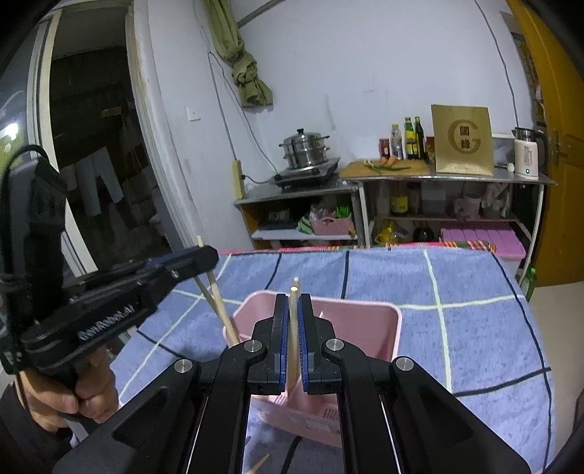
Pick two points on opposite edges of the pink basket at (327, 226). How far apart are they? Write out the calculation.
True size ≈ 22.3 cm
Edges: (312, 228), (353, 224)
Size in the image = √((353 − 312)² + (228 − 224)²) = 41 px
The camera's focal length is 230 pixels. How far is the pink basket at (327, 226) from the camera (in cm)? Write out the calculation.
Depth = focal length × true size ÷ size in the image = 230 × 22.3 ÷ 41 = 125.1 cm
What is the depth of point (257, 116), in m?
1.48
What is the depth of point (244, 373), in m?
0.07
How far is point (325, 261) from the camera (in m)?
0.47
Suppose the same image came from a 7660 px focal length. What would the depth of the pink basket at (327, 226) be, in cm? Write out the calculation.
Depth = focal length × true size ÷ size in the image = 7660 × 22.3 ÷ 41 = 4166.3 cm
